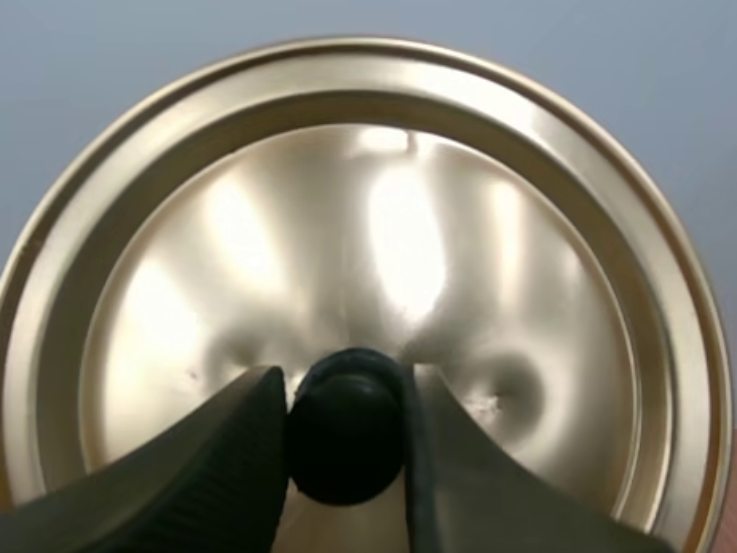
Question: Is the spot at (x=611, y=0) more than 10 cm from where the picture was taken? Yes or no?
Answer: yes

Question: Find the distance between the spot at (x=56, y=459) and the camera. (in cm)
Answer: roughly 16.2 cm

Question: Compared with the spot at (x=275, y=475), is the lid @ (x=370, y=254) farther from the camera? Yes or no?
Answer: yes

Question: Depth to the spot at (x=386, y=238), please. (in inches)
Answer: roughly 6.5 in

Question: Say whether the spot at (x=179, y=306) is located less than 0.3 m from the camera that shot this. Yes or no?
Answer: yes

